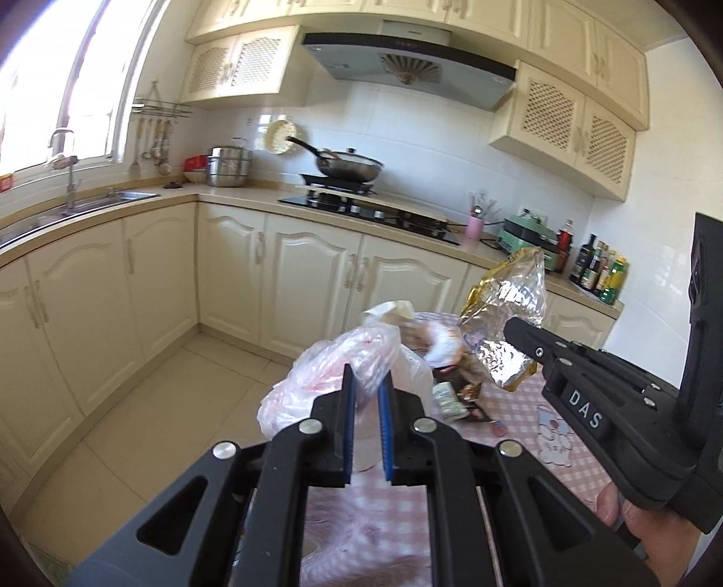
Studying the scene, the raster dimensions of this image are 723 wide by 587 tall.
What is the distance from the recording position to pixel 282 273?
3.783 feet

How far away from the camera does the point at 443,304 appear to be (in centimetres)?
106.7

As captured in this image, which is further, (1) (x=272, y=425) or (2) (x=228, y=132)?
(2) (x=228, y=132)

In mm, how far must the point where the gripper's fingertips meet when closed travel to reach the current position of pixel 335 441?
61

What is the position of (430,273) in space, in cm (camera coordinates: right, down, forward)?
(25.2, -10.7, 102.7)

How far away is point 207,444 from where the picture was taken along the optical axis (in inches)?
33.52

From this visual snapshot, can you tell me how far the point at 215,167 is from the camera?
128.7cm

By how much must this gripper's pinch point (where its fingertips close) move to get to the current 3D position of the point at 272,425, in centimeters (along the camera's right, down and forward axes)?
(-5.3, 3.8, 1.5)

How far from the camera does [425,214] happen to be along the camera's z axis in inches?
42.61

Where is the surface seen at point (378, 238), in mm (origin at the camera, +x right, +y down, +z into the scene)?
(53, -235, 1012)

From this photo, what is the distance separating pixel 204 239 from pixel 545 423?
1433mm

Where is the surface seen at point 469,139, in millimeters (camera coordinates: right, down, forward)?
(580, -893, 1268)

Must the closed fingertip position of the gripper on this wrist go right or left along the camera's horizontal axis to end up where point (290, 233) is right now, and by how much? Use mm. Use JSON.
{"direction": "left", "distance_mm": 296}

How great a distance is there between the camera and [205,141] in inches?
59.26

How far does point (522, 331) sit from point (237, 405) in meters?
1.205

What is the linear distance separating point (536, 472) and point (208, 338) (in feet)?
5.406

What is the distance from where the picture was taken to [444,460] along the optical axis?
5.9 cm

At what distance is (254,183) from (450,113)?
4.069 feet

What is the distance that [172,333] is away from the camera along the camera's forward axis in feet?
3.818

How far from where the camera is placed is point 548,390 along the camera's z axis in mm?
99

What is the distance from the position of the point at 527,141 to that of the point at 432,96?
0.608 metres

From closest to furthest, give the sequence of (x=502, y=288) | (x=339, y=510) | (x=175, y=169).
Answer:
(x=502, y=288), (x=339, y=510), (x=175, y=169)

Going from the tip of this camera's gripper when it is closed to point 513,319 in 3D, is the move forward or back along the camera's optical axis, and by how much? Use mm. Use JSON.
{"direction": "forward", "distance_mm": 40}

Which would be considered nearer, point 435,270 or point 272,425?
point 272,425

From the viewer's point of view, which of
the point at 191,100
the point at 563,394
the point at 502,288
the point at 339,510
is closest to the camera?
the point at 563,394

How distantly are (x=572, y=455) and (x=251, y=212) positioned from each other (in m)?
1.266

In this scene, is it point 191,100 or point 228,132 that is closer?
point 191,100
